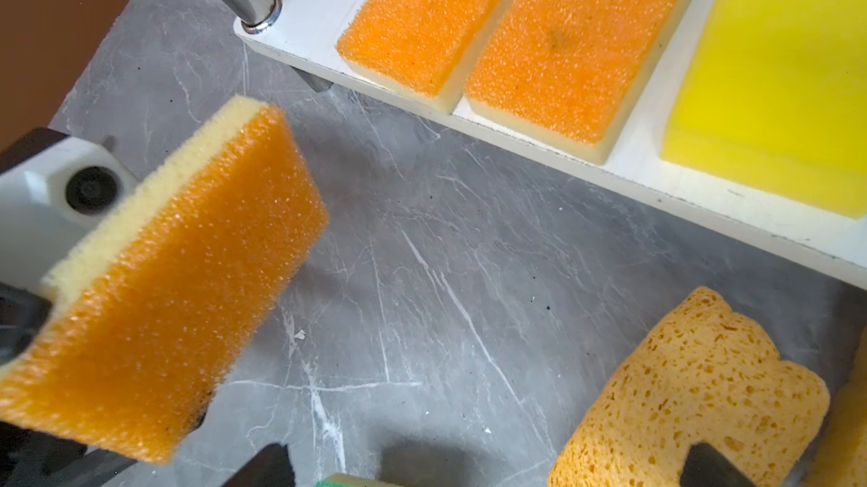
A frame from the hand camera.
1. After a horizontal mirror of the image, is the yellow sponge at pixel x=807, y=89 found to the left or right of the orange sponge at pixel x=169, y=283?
left
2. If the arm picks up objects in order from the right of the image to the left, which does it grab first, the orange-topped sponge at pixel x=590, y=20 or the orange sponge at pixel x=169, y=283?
the orange-topped sponge
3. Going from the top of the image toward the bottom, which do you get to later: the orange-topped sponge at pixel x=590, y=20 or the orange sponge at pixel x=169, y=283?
the orange sponge
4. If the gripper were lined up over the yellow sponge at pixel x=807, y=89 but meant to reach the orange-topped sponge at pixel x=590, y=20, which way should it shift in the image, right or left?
left
